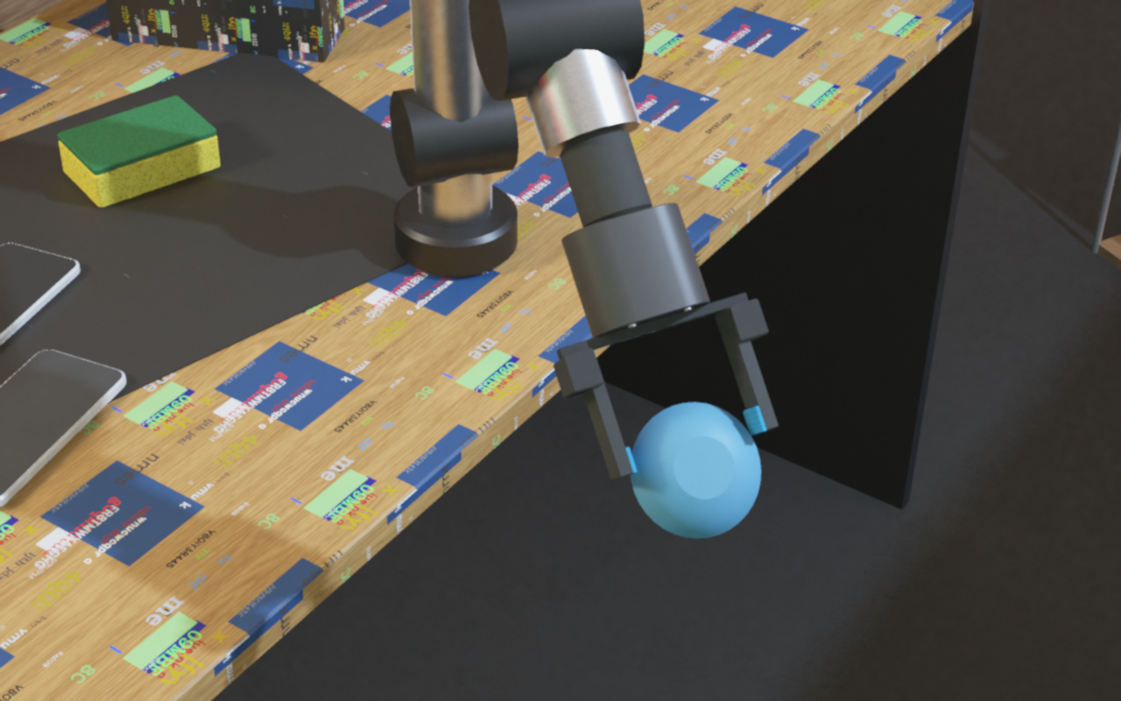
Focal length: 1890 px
Which of the two, the bowl at (695, 470) or the sponge at (138, 151), is further from the camera?
the sponge
how much farther is the surface at (772, 373) compared to the surface at (639, 201)
124 centimeters
Is the surface at (376, 684) farther from the camera than the surface at (648, 411)?
nope
the depth at the surface at (646, 215)?
107 centimeters
Tell me the distance from the camera to the surface at (401, 682).
207 centimeters
Next, the distance between the sponge at (138, 151) and the surface at (648, 411).
102 centimeters
Give me the range from the camera to the surface at (104, 232).
154 centimeters
